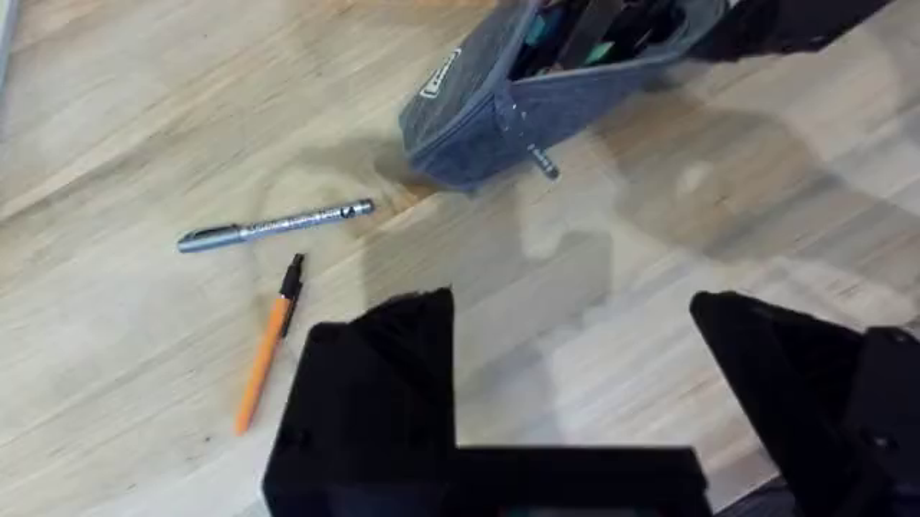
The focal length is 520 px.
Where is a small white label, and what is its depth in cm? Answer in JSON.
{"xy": [429, 92], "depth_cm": 35.7}
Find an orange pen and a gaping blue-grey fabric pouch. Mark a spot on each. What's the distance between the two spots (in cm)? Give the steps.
Orange pen: at (282, 309), depth ≈ 39.1 cm
Gaping blue-grey fabric pouch: at (480, 119), depth ≈ 31.6 cm
Offset across the image ≈ 18.9 cm
Depth offset = 39.1 - 31.6 = 7.5 cm
Distance = √(offset across the image² + depth offset²) = √(18.9² + 7.5²) = 20.3 cm
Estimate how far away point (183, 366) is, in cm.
39.6
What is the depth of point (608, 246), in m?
0.418
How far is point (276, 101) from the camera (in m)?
0.382
